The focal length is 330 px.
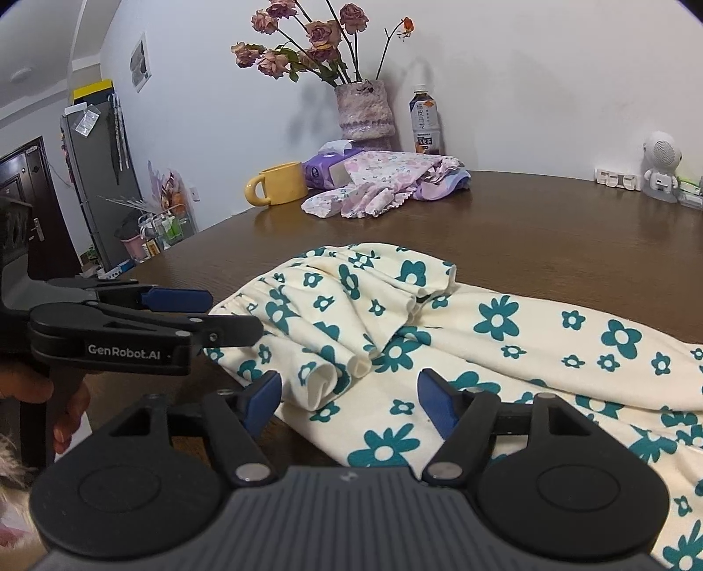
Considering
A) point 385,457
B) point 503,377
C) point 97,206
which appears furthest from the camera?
point 97,206

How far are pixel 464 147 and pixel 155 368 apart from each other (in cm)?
77.3

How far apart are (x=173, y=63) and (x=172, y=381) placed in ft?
6.013

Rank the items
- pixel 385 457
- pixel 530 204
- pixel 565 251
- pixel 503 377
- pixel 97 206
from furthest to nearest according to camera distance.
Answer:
1. pixel 97 206
2. pixel 530 204
3. pixel 565 251
4. pixel 503 377
5. pixel 385 457

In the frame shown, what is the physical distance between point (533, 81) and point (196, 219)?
6.117ft

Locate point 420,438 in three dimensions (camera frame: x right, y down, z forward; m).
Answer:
(0.031, 0.063, 0.132)

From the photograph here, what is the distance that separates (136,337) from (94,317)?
31mm

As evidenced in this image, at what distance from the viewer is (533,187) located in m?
0.502

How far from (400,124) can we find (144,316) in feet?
2.630

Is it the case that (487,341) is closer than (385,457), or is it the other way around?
(385,457)

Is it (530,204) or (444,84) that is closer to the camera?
(530,204)

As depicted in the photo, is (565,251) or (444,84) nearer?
(565,251)

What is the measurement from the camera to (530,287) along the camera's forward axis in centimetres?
23.6

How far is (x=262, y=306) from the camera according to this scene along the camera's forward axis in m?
0.215

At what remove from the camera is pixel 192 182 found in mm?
1631

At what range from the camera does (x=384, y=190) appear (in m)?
0.483

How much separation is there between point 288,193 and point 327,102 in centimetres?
42.1

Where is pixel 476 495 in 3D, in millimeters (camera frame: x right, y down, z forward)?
(23, 36, 48)

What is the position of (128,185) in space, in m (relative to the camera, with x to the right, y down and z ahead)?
(-1.924, -0.966, 2.256)

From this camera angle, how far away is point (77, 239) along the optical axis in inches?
116.03

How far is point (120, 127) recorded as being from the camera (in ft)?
6.611

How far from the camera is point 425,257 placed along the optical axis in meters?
0.234

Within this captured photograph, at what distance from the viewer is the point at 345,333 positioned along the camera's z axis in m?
0.182
